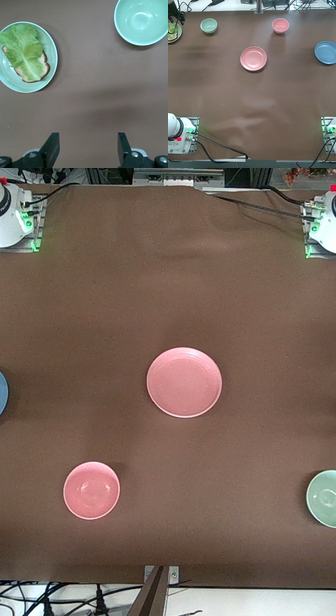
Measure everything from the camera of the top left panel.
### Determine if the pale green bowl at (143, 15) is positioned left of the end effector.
No.

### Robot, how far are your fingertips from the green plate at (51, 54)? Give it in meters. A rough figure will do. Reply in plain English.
The green plate at (51, 54) sits 0.33 m from the gripper's fingertips.

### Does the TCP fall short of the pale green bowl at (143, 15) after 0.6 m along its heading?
No.

